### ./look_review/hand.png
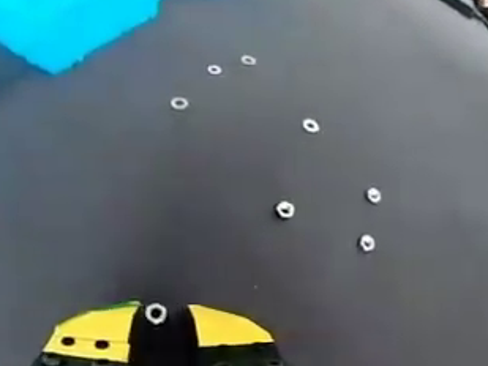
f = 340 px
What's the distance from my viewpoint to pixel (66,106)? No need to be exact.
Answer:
7 inches
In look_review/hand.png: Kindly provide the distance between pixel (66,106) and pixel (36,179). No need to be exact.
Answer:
2 inches
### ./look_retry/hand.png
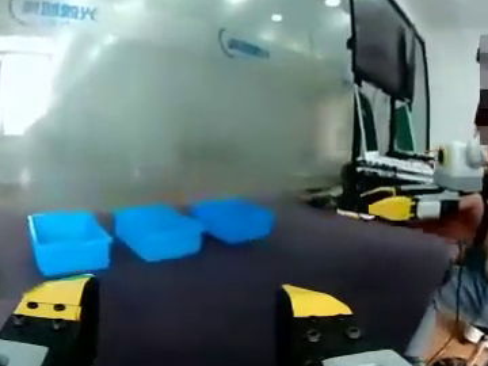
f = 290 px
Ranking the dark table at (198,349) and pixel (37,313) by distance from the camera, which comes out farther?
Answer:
the dark table at (198,349)
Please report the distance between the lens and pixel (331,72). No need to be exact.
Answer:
52 inches
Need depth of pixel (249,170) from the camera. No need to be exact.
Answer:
41 inches
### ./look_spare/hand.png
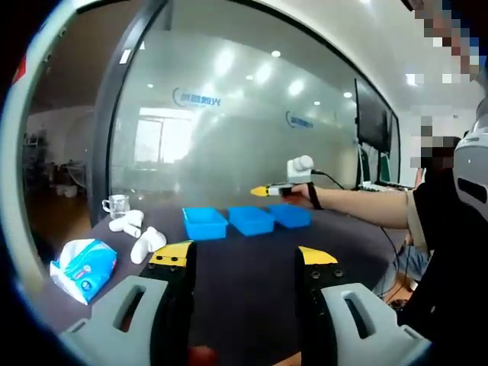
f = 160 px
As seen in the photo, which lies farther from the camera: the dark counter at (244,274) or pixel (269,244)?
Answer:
pixel (269,244)
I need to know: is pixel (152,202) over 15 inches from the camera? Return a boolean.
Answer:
true
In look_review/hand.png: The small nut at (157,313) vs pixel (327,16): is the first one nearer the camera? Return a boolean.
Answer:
true
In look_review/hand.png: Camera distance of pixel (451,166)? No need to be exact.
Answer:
8 inches
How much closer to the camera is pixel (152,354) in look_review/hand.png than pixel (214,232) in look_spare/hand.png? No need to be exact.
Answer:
13 inches
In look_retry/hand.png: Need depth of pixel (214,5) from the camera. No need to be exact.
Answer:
32 inches
